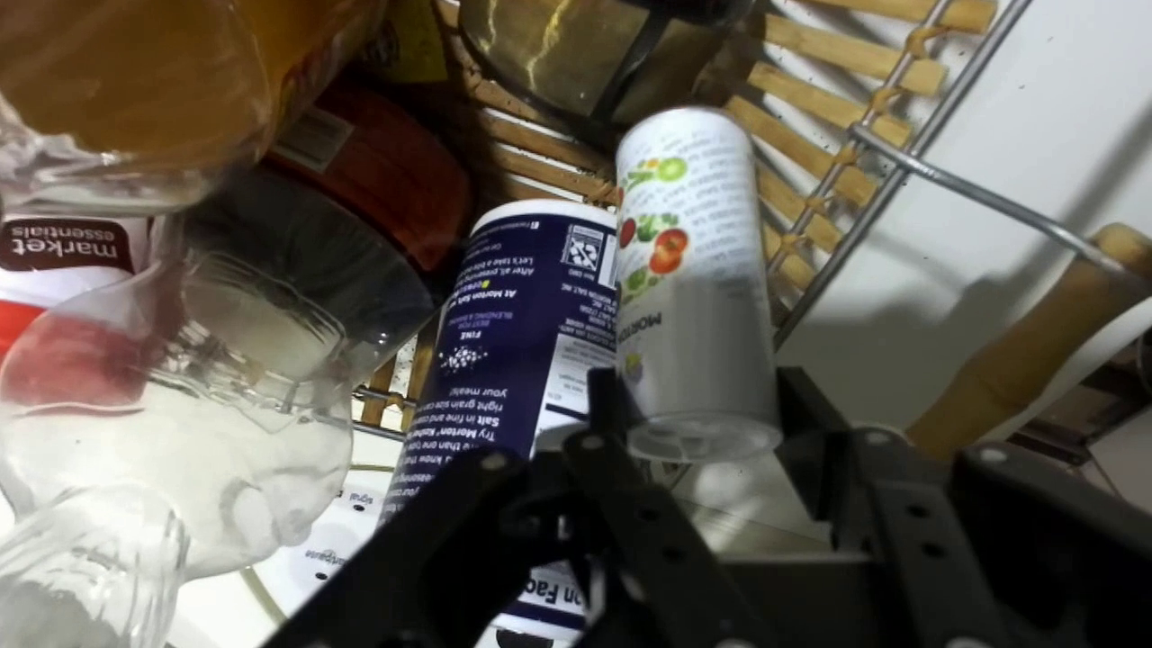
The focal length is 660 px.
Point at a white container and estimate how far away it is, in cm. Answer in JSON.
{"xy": [690, 279], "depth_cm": 16.0}
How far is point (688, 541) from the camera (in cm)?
9.1
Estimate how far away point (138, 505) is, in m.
0.13
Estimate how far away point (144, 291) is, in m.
0.17
